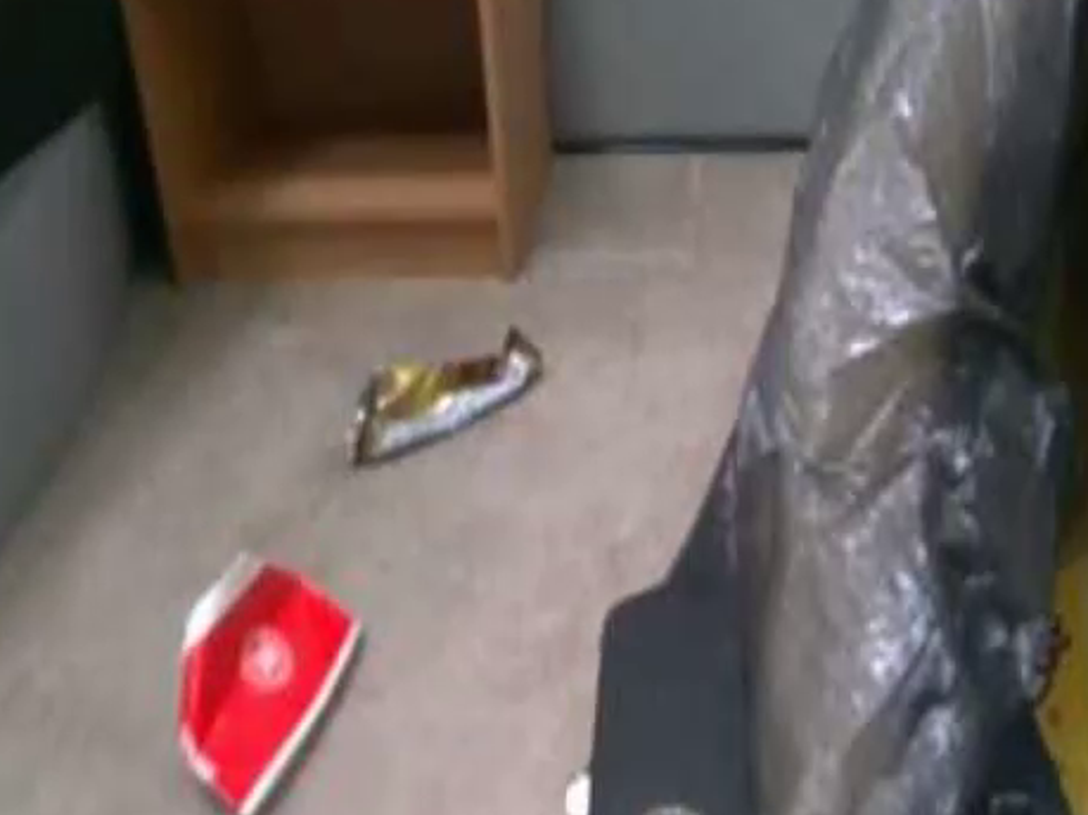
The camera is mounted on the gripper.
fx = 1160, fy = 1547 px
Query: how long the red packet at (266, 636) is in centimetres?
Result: About 14.3 centimeters
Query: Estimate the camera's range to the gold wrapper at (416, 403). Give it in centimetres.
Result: About 104.1 centimeters
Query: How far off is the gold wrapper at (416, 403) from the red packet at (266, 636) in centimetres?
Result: About 28.6 centimeters
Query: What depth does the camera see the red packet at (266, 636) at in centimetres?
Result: About 79.6 centimeters
